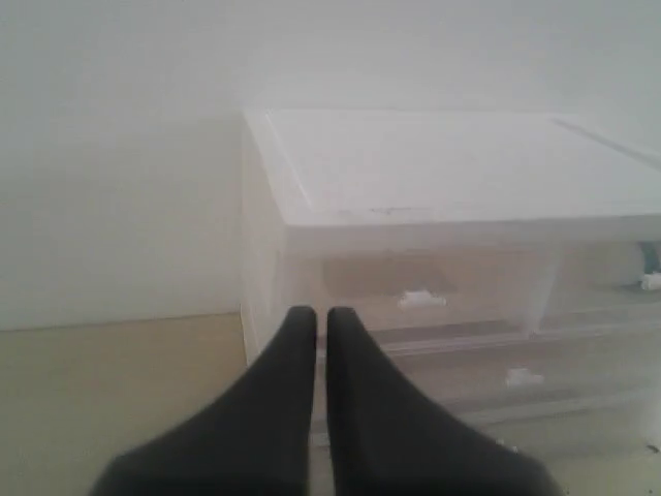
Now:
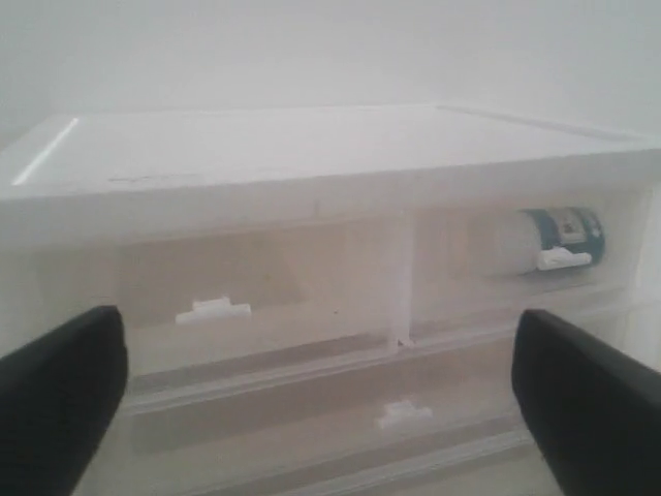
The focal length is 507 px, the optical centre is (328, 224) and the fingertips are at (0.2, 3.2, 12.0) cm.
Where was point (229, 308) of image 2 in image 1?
[431, 299]
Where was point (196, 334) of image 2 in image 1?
[406, 314]
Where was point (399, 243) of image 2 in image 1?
[545, 263]
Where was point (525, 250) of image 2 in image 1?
[630, 271]
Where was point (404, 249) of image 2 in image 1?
[548, 268]
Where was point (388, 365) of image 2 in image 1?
[518, 344]
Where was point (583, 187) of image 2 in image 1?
out of view
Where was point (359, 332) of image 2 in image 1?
[497, 319]
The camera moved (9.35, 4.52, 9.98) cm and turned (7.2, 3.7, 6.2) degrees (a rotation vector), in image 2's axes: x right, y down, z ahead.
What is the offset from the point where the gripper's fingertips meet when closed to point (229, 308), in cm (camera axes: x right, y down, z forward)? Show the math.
Match in image 1: (431, 299)
Lens distortion: small
With the camera's turn undone = (431, 299) rotated by (-7.2, -3.7, -6.2) degrees = (411, 354)
Disparity in x = 411 - 229 = 182 px
Pixels from centre = 411 - 328 = 83 px
Depth = (focal length * move right - pixels from centre * move ahead) / disparity = (507 * 9.35 - 83 * 9.98) / 182 = (4740.45 - 828.34) / 182 = 3912.11 / 182 = 21.5 cm
Right of the camera = (x - centre x) * depth / focal length = (229 - 328) * 21.5 / 507 = -4.2 cm
Down from the camera = (y - centre y) * depth / focal length = (308 - 224) * 21.5 / 507 = 3.6 cm
From the fingertips = (right, down, depth) - fingertips = (-4.2, 3.6, 21.5) - (0.2, 3.2, 12.0) = (-4.4, 0.4, 9.5) cm
Between the fingers? no
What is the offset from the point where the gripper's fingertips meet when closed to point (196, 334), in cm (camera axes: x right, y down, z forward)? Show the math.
Match in image 1: (406, 314)
Lens distortion: small
With the camera's turn undone = (406, 314) rotated by (-7.2, -3.7, -6.2) degrees = (388, 373)
Disparity in x = 388 - 196 = 192 px
Pixels from centre = 388 - 328 = 60 px
Depth = (focal length * move right - pixels from centre * move ahead) / disparity = (507 * 9.35 - 60 * 9.98) / 192 = (4740.45 - 598.8) / 192 = 4141.65 / 192 = 21.6 cm
Right of the camera = (x - centre x) * depth / focal length = (196 - 328) * 21.6 / 507 = -5.6 cm
Down from the camera = (y - centre y) * depth / focal length = (334 - 224) * 21.6 / 507 = 4.7 cm
From the fingertips = (right, down, depth) - fingertips = (-5.6, 4.7, 21.6) - (0.2, 3.2, 12.0) = (-5.8, 1.5, 9.6) cm
Between the fingers? no
